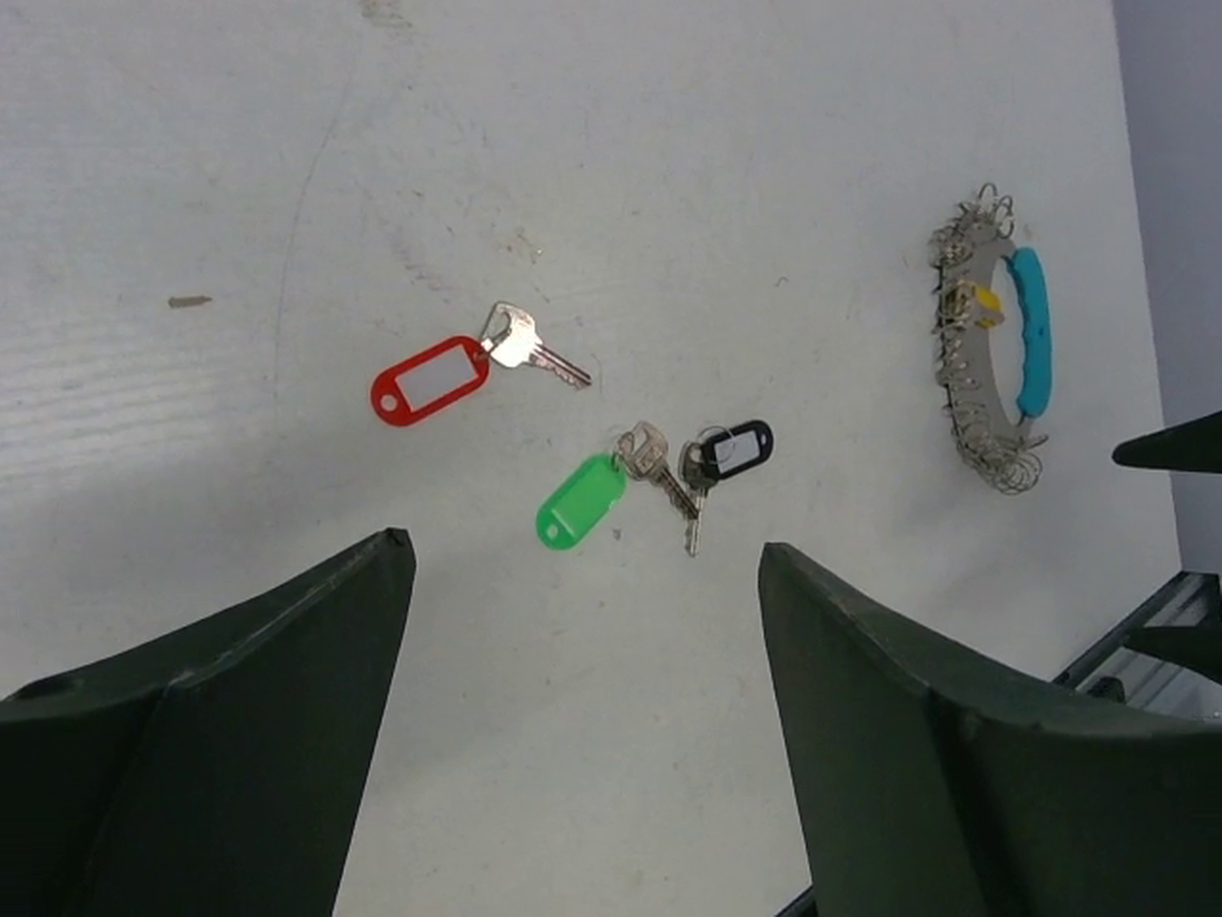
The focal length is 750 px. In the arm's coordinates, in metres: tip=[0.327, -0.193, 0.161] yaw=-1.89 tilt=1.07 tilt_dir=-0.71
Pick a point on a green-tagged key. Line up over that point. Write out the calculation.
Green-tagged key: at (583, 501)
Where the gripper would land: (366, 534)
Error right in the picture ≈ 0.090 m
Error up in the picture ≈ 0.014 m
Picture right, in the arm's axes = (cos(yaw), sin(yaw)) = (cos(-1.89), sin(-1.89)) = (-0.314, -0.949)
Picture up, in the arm's axes = (-sin(yaw), cos(yaw)) = (0.949, -0.314)
Move = error right × picture right + error up × picture up = 0.090 × (-0.314, -0.949) + 0.014 × (0.949, -0.314) = (-0.015, -0.090) m
Target = tip + move = (0.327, -0.193) + (-0.015, -0.090) = (0.312, -0.283) m
Length of the move = √((-0.015)² + (-0.090)²) = 0.091 m
Already lined up (within 0.02 m)? 0.091 ≥ 0.02, so no
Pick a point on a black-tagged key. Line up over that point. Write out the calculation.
Black-tagged key: at (736, 453)
Where the gripper would land: (366, 534)
Error right in the picture ≈ 0.176 m
Error up in the picture ≈ 0.039 m
Picture right, in the arm's axes = (cos(yaw), sin(yaw)) = (cos(-1.89), sin(-1.89)) = (-0.314, -0.949)
Picture up, in the arm's axes = (-sin(yaw), cos(yaw)) = (0.949, -0.314)
Move = error right × picture right + error up × picture up = 0.176 × (-0.314, -0.949) + 0.039 × (0.949, -0.314) = (-0.018, -0.179) m
Target = tip + move = (0.327, -0.193) + (-0.018, -0.179) = (0.309, -0.372) m
Length of the move = √((-0.018)² + (-0.179)²) = 0.180 m
Already lined up (within 0.02 m)? 0.180 ≥ 0.02, so no
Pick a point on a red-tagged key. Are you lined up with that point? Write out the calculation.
Red-tagged key: at (436, 379)
Where the gripper would land: (366, 534)
Error right in the picture ≈ 0.024 m
Error up in the picture ≈ 0.059 m
Picture right, in the arm's axes = (cos(yaw), sin(yaw)) = (cos(-1.89), sin(-1.89)) = (-0.314, -0.949)
Picture up, in the arm's axes = (-sin(yaw), cos(yaw)) = (0.949, -0.314)
Move = error right × picture right + error up × picture up = 0.024 × (-0.314, -0.949) + 0.059 × (0.949, -0.314) = (0.048, -0.041) m
Target = tip + move = (0.327, -0.193) + (0.048, -0.041) = (0.375, -0.234) m
Length of the move = √(0.048² + (-0.041)²) = 0.063 m
Lined up (within 0.02 m)? 0.063 ≥ 0.02, so no
